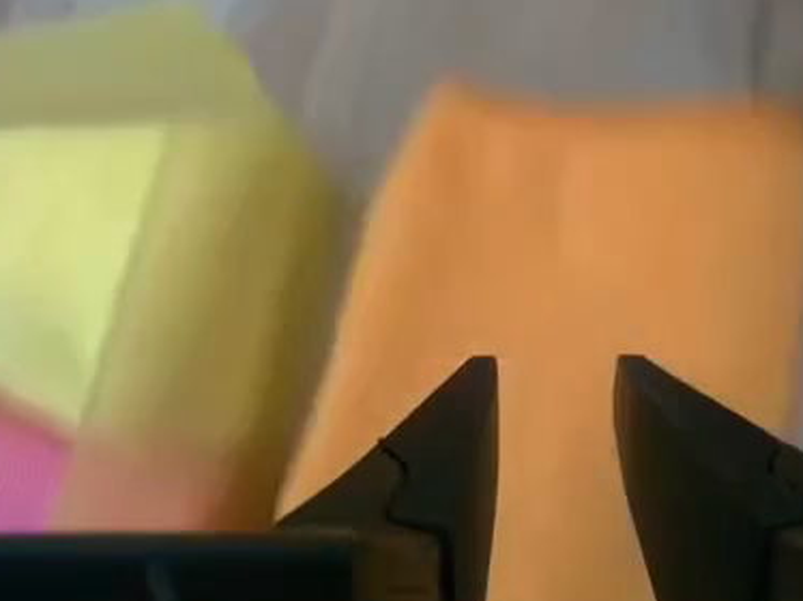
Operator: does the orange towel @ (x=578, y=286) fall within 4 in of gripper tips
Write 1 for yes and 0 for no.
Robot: 1
